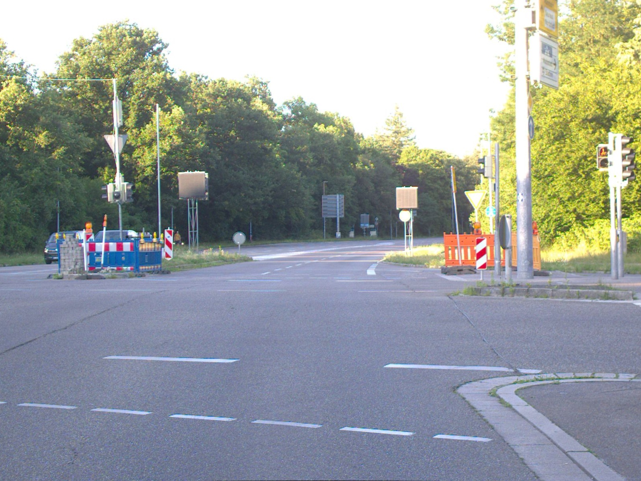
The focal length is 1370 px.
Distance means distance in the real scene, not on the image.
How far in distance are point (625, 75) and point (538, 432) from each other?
5575cm

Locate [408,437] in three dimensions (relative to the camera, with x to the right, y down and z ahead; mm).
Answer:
(591, 1320, 9288)

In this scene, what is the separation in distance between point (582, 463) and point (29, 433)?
3.81m

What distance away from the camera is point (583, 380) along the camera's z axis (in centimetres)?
1231

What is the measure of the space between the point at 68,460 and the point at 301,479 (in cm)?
155

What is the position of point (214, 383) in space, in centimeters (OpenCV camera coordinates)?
(-94, 126, 1218)

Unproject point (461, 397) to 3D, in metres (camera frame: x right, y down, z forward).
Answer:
(1.16, 1.28, 11.29)

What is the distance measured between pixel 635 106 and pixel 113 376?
166ft

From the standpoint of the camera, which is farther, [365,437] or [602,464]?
[365,437]

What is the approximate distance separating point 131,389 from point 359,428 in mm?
2900

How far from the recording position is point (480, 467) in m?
8.27

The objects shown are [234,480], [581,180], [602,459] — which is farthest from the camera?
[581,180]

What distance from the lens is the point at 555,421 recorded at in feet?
32.9

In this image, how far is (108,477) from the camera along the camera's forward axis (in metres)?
7.89

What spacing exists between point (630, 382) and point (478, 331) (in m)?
4.64

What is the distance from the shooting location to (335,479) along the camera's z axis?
26.1 feet

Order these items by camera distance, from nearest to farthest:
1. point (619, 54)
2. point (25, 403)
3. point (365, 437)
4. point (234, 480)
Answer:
point (234, 480)
point (365, 437)
point (25, 403)
point (619, 54)

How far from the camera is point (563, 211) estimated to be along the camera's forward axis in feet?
199

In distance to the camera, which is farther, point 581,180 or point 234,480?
point 581,180

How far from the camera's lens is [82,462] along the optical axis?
27.9 feet

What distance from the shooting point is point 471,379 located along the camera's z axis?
12.4 meters

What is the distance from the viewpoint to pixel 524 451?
884cm
